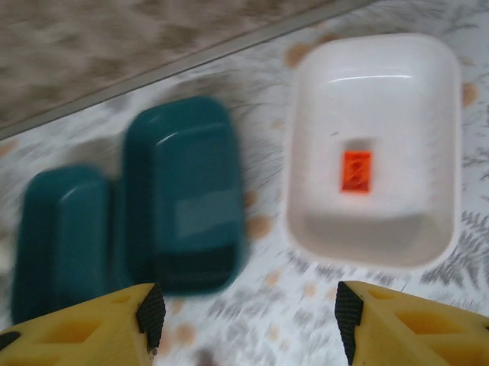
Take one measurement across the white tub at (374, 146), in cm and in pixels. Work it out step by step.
Actual span ≈ 16.2 cm
Opposite edges: (286, 150), (460, 153)
Span in pixels = √((460 - 286)² + (153 - 150)²) = 174 px
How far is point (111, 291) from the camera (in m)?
0.435
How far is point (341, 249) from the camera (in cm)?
34.6
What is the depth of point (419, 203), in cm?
32.8
